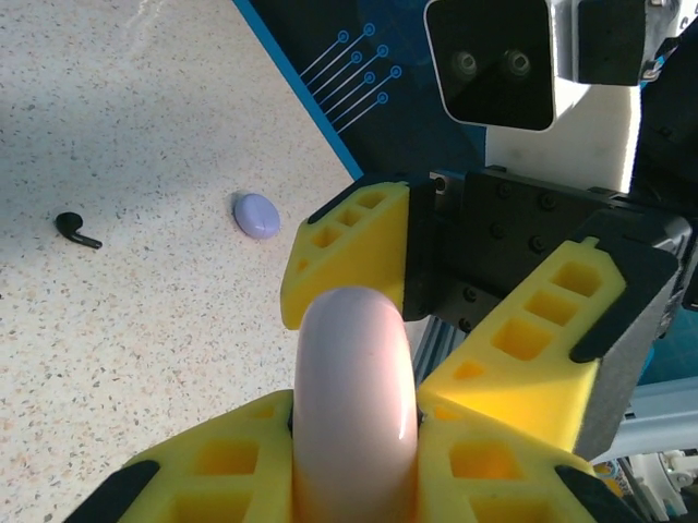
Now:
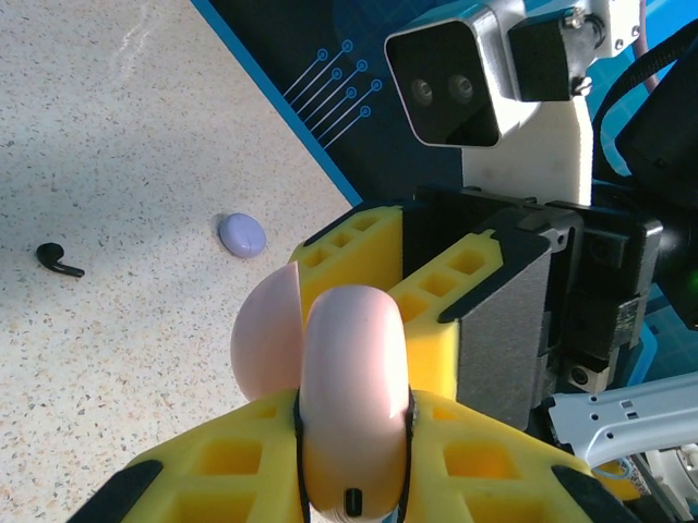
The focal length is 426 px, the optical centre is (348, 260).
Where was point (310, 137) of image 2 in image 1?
[324, 121]
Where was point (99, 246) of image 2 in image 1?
[117, 218]
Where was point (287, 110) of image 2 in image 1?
[303, 91]
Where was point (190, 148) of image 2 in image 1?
[207, 124]
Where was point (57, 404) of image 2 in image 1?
[73, 375]
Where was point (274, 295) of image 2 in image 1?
moved
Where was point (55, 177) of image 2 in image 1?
[74, 144]
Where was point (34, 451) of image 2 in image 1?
[50, 421]
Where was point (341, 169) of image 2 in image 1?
[354, 155]
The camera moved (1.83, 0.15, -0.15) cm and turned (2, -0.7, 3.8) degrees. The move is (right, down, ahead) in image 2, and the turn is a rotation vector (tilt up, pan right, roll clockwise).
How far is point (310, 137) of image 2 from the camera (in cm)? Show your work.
In image 1: (324, 121)
Lens distortion: small
With the camera's turn undone = (324, 121) rotated by (-2, 0.7, -3.8) degrees = (321, 139)
Parallax in x = 321 - 310 = 11 px
Pixels from centre = 321 - 348 = -27 px
Depth = (focal length * move right - pixels from centre * move ahead) / parallax = (426 * 1.83 - (-27) * (-0.15)) / 11 = (779.58 - 4.05) / 11 = 775.53 / 11 = 70.5 cm
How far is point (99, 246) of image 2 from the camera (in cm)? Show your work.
In image 1: (117, 218)
Lens distortion: small
With the camera's turn undone = (117, 218) rotated by (-2, 0.7, -3.8) degrees = (122, 248)
Parallax in x = 122 - 99 = 23 px
Pixels from centre = 122 - 348 = -226 px
Depth = (focal length * move right - pixels from centre * move ahead) / parallax = (426 * 1.83 - (-226) * (-0.15)) / 23 = (779.58 - 33.9) / 23 = 745.68 / 23 = 32.4 cm
